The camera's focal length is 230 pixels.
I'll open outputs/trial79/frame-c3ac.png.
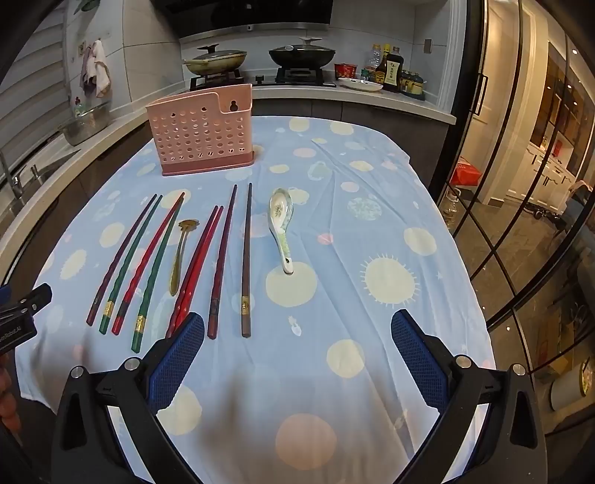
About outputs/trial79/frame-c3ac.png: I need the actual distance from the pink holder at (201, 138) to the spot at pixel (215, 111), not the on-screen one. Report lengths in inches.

2.1 inches.

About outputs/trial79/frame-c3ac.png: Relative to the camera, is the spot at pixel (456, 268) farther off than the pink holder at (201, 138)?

No.

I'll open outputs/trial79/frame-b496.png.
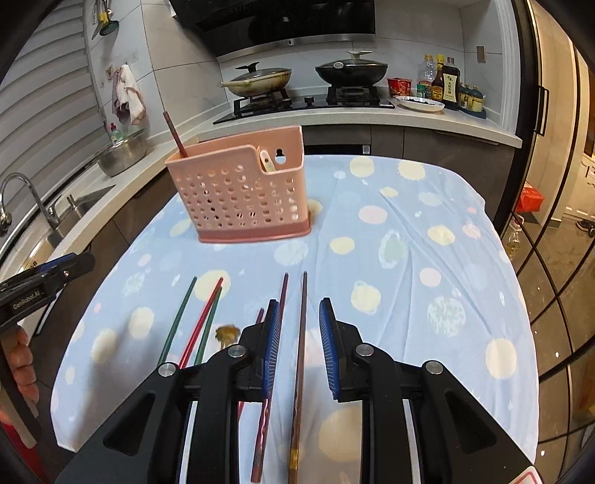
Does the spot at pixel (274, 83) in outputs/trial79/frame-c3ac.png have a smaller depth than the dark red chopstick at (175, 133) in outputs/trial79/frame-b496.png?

No.

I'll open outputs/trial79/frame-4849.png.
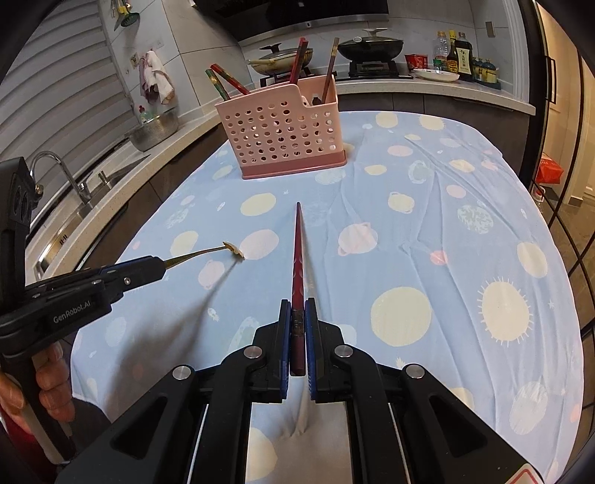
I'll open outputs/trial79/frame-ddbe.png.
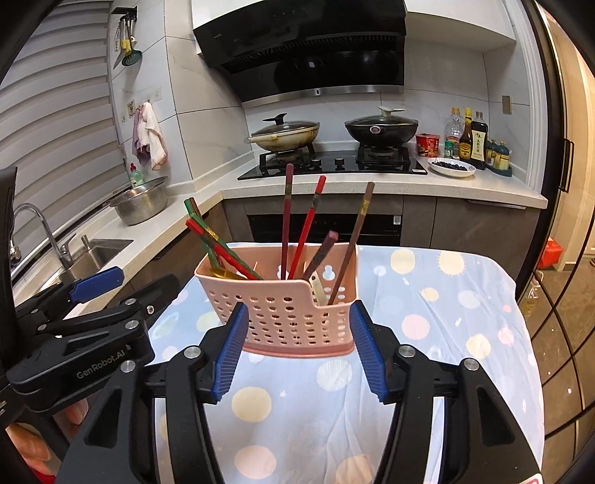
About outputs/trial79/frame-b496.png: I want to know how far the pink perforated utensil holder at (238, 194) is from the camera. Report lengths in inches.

11.2 inches.

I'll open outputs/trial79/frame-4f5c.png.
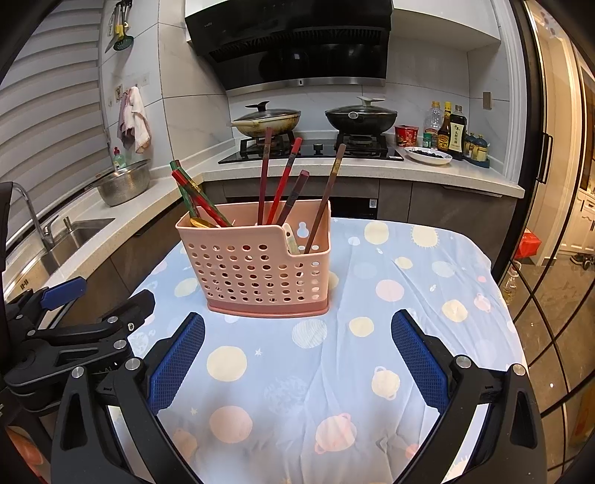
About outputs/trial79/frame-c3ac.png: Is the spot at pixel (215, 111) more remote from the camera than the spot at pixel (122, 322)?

Yes.

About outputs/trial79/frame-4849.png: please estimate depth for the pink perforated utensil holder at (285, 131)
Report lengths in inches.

12.4 inches.

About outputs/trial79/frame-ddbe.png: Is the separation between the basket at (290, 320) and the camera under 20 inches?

Yes.

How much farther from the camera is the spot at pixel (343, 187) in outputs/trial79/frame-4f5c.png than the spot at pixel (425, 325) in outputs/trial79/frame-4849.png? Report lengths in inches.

24.3 inches.

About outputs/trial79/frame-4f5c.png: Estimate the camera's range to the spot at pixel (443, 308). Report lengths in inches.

11.6 inches.

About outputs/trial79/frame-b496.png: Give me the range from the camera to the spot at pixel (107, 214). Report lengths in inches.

18.1 inches.

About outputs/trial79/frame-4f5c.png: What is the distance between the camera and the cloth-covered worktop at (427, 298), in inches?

12.5 inches.

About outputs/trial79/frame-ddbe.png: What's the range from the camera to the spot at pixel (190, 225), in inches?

8.4 inches.

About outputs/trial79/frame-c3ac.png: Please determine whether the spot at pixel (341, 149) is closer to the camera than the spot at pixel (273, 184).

No.

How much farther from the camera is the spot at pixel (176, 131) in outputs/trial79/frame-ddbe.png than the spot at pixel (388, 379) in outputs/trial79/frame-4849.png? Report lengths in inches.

27.2 inches.

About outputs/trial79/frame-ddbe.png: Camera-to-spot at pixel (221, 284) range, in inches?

9.5 inches.

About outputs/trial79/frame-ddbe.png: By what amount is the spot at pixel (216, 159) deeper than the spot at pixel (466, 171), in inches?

16.0 inches.

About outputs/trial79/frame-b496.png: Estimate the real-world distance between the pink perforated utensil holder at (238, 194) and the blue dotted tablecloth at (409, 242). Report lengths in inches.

9.5 inches.

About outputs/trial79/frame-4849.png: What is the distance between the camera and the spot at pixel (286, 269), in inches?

9.1 inches.

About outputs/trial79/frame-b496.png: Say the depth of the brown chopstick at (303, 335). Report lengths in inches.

8.9 inches.

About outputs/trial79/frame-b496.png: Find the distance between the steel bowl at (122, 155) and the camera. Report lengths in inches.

25.0 inches.

